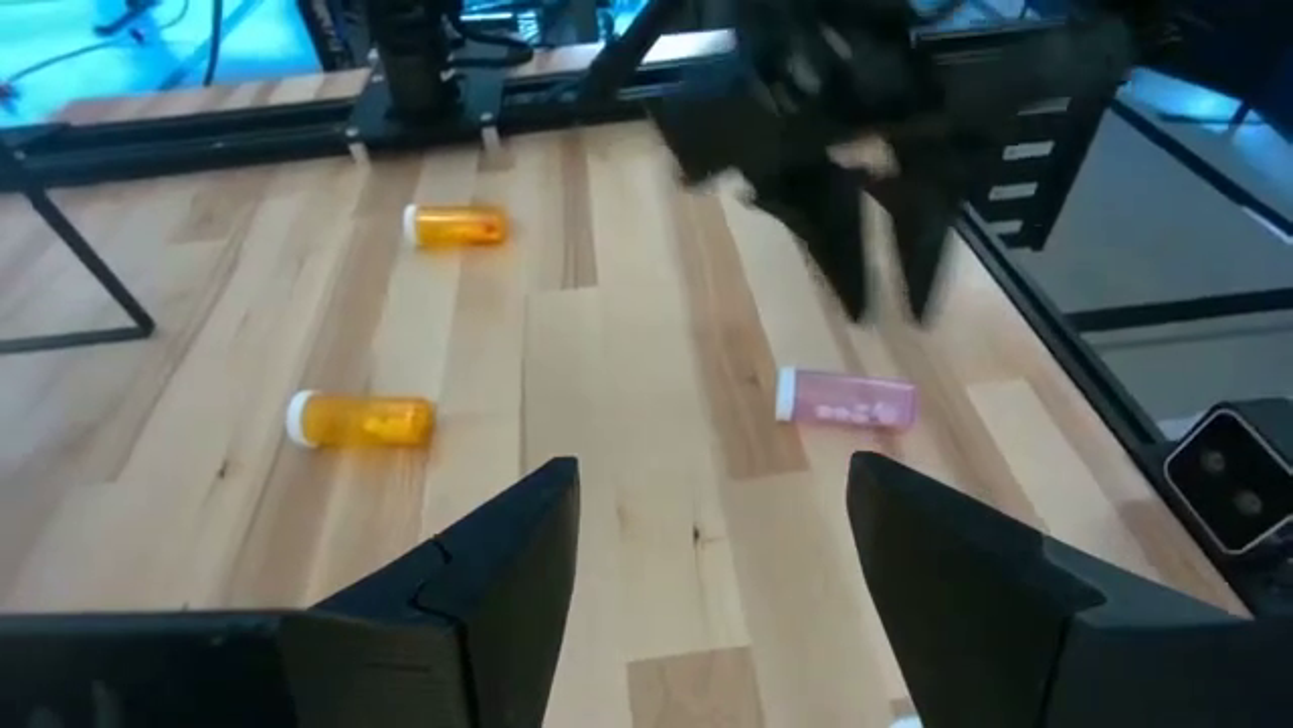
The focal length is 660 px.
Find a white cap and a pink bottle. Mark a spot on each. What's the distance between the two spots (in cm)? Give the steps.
White cap: pixel (304, 395), depth ≈ 31.6 cm
Pink bottle: pixel (819, 397), depth ≈ 30.9 cm
Offset in the image plane ≈ 24.8 cm
Depth offset = 31.6 - 30.9 = 0.7 cm
Total distance = √(offset in the image plane² + depth offset²) = √(24.8² + 0.7²) = 24.8 cm
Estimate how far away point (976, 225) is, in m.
0.419
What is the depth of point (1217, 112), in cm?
225.0
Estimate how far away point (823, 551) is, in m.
0.270
